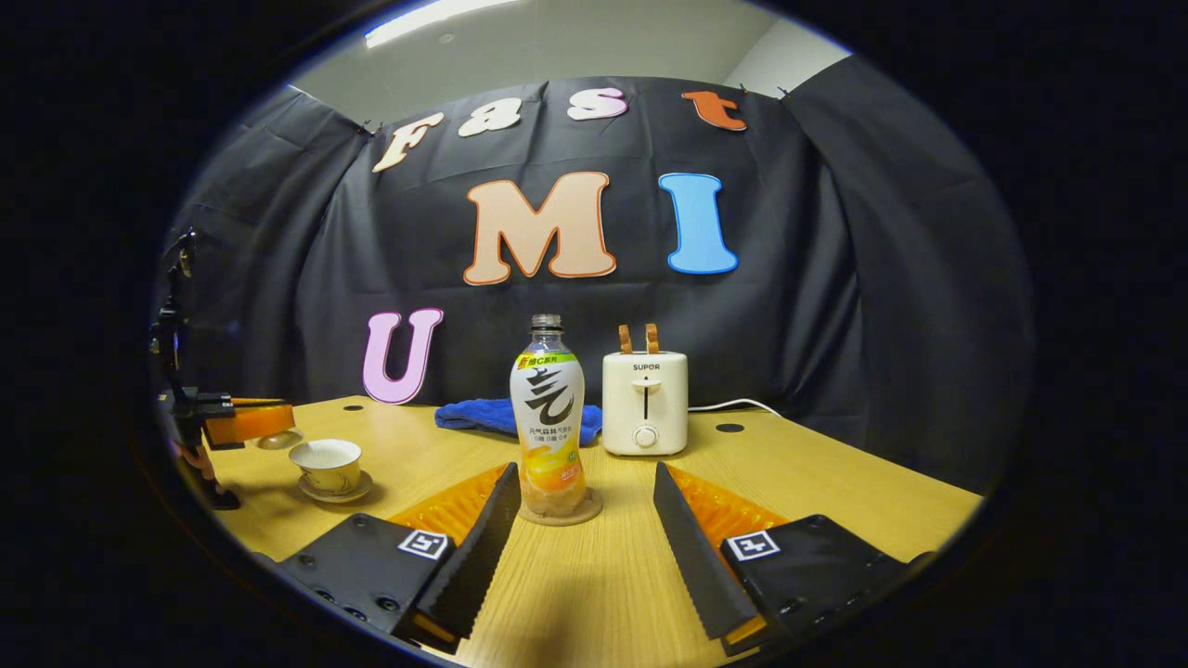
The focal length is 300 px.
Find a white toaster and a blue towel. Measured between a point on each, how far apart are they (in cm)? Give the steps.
White toaster: at (645, 378), depth ≈ 41.1 cm
Blue towel: at (476, 414), depth ≈ 53.1 cm
Offset across the image ≈ 31.6 cm
Depth offset = 53.1 - 41.1 = 12.0 cm
Distance = sqrt(offset across the image^2 + depth offset^2) = sqrt(31.6^2 + 12.0^2) = 33.8 cm
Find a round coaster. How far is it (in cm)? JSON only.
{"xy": [587, 508], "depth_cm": 26.0}
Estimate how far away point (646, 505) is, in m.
0.28
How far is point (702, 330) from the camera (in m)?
0.73
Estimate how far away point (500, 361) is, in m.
0.78
